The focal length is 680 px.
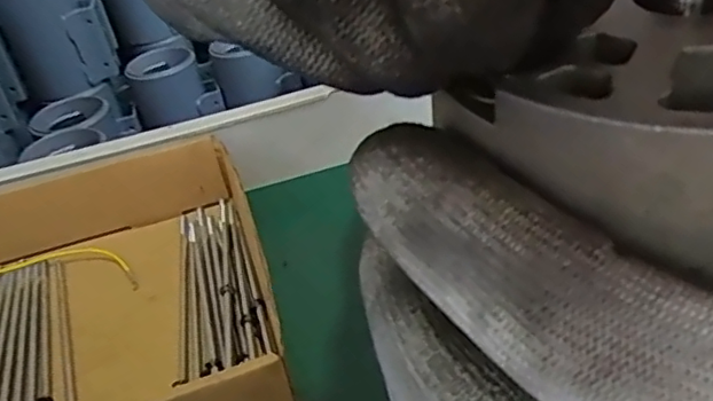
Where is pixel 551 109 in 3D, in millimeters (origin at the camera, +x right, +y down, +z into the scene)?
(25, -12, 86)

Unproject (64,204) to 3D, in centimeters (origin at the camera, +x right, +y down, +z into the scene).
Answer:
(-21.4, 0.3, 49.7)

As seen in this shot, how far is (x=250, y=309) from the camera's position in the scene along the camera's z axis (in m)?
0.406

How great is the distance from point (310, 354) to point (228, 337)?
0.049 meters

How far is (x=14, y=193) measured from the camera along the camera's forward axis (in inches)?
19.35

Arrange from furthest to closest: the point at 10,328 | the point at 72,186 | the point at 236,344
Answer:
the point at 72,186, the point at 10,328, the point at 236,344

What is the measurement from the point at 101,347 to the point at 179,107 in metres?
0.435

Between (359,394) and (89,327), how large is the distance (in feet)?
0.607

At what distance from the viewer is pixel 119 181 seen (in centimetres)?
50.0

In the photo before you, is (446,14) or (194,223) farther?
(194,223)

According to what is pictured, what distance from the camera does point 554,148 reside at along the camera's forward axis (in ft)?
0.292

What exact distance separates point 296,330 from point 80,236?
0.203 m

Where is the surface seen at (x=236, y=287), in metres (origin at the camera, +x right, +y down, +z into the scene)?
(-0.075, 0.054, 0.422)

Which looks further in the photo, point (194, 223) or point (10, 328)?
point (194, 223)

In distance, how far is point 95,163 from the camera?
499 millimetres

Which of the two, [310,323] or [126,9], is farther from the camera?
[126,9]

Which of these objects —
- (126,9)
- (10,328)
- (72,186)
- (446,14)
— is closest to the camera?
(446,14)

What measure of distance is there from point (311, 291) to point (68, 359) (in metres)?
0.154

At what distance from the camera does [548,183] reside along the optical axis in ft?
0.302

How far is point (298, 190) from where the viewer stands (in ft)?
1.822

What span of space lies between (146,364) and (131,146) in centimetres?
18.1

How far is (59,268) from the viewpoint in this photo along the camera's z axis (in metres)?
0.485

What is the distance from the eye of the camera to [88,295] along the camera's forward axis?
1.525 feet
